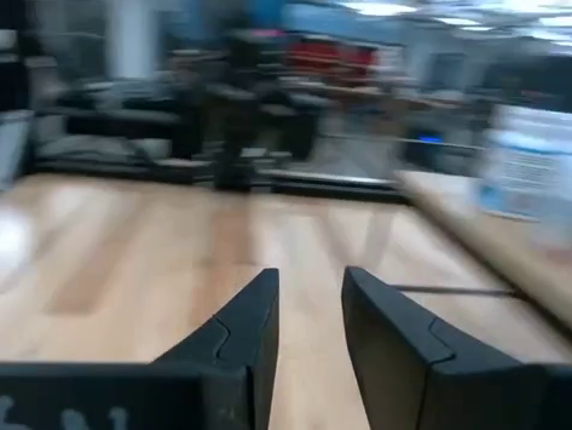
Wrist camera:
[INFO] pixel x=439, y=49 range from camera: 3.259 metres
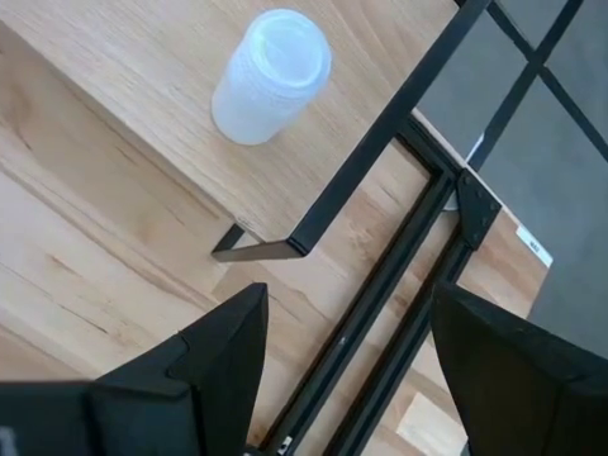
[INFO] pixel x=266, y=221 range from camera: 0.198 metres
